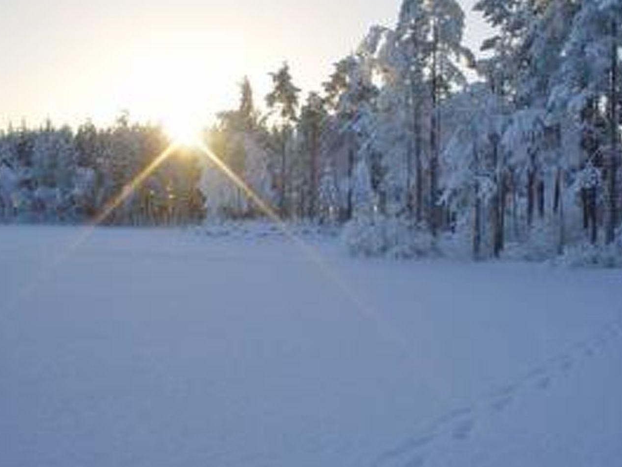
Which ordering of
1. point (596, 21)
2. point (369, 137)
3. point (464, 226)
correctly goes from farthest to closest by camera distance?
point (369, 137) → point (464, 226) → point (596, 21)

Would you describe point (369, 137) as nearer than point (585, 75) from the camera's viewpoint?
No

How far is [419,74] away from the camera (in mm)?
38733

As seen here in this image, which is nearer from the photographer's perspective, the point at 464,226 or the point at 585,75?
the point at 585,75

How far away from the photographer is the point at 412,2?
38055 mm

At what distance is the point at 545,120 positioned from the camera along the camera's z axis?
31.2 metres

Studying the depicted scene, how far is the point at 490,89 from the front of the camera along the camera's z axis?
36824mm

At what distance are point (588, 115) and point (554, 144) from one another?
242cm

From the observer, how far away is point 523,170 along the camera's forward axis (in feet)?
119

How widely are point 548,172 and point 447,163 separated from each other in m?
4.63

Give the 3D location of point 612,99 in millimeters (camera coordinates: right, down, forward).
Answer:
(11596, -5160, 29184)

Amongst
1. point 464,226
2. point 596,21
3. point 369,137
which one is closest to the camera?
point 596,21

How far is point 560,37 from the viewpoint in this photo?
1297 inches

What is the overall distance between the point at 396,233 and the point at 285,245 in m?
12.7

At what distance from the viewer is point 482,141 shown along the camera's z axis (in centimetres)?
3534

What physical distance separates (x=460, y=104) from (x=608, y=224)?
8.77 metres

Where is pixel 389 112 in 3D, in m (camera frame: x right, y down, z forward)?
(4.62, -7.04, 45.15)

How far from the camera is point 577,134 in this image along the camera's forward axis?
1272 inches

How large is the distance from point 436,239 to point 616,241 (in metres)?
8.29

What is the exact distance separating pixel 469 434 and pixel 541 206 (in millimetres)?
41146

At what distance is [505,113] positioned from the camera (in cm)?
3518

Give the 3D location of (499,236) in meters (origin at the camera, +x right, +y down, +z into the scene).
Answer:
(8.73, 0.16, 35.42)

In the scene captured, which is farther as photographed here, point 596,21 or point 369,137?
point 369,137
